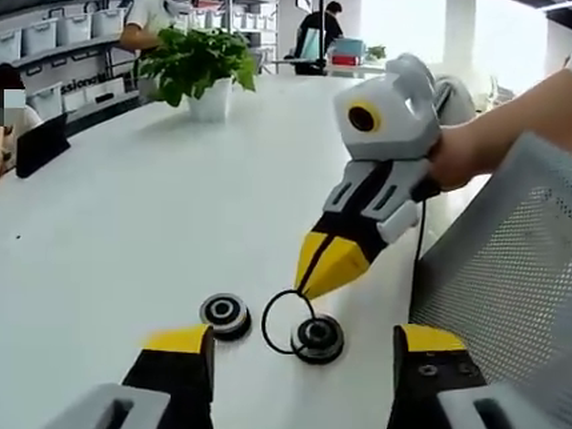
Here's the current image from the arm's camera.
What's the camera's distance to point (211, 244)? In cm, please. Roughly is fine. About 34 cm
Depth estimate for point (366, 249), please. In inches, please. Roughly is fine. About 7 in
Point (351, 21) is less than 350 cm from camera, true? Nope
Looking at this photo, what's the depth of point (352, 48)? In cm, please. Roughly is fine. About 285 cm
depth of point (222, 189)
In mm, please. About 446 mm
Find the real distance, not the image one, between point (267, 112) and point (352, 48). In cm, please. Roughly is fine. About 271 cm
